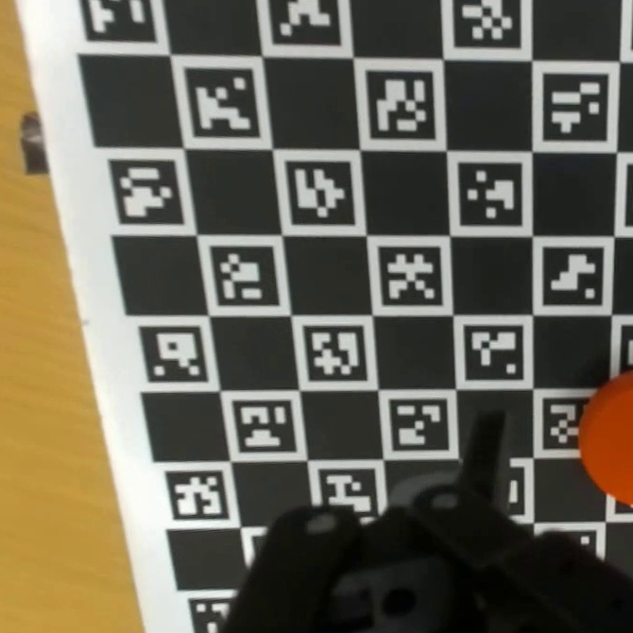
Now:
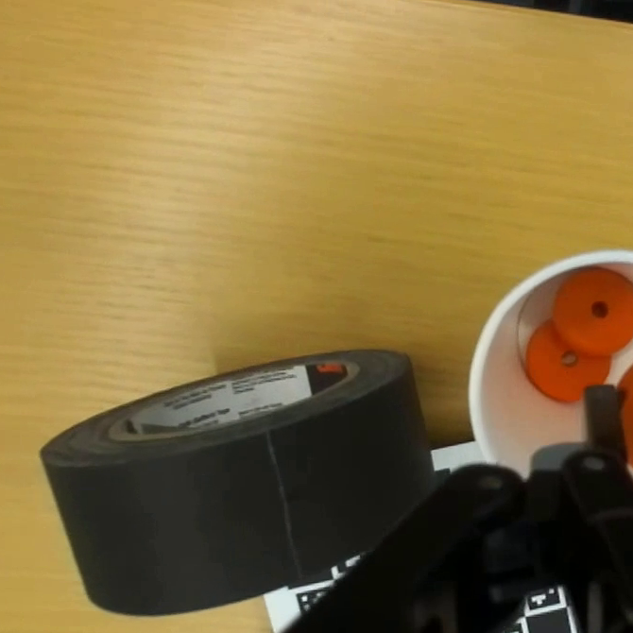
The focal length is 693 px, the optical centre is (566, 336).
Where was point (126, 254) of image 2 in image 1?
out of view
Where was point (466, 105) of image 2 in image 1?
out of view
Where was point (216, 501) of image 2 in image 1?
out of view
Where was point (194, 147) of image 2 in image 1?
out of view
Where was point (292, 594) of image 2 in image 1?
out of view
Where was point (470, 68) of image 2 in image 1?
out of view
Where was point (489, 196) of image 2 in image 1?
out of view
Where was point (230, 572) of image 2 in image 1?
out of view
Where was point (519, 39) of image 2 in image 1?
out of view
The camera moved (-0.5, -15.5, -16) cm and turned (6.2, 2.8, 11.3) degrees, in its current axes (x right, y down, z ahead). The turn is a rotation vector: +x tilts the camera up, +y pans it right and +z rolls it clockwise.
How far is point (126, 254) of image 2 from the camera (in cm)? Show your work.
In image 1: out of view, so can't triangulate
Depth by eye ≈ 29.9 cm
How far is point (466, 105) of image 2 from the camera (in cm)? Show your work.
In image 1: out of view, so can't triangulate
Depth by eye ≈ 29.4 cm
